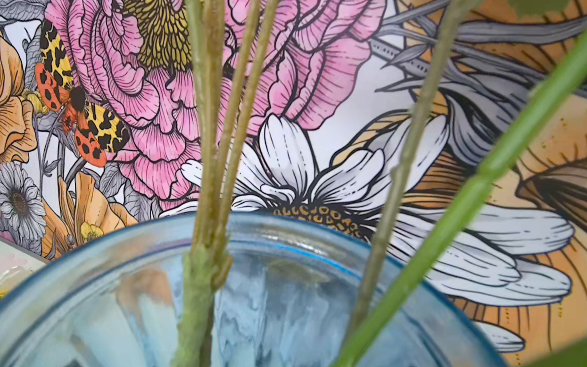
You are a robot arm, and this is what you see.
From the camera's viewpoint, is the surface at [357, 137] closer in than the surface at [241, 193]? yes
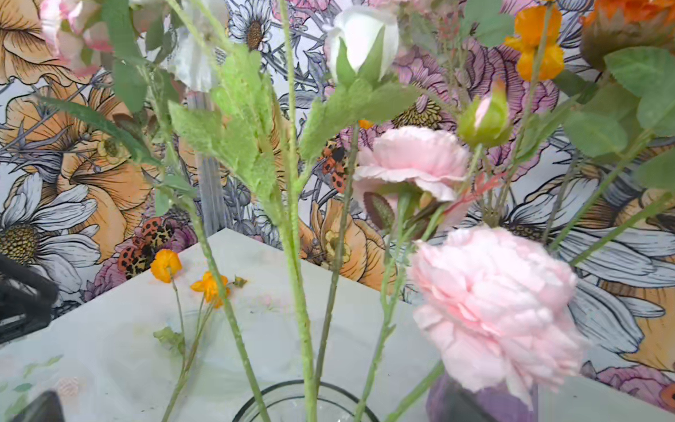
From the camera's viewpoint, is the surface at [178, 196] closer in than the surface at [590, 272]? yes
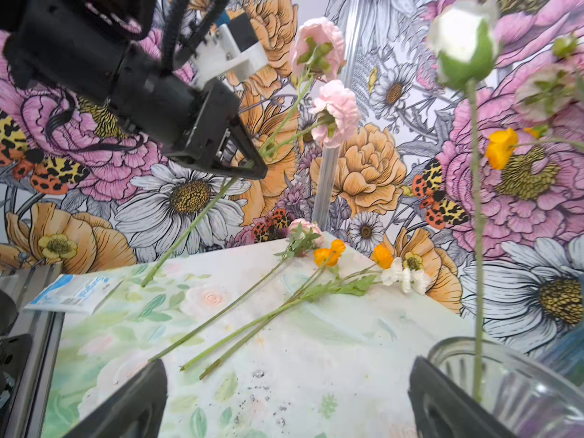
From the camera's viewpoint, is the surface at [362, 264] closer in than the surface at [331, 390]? no
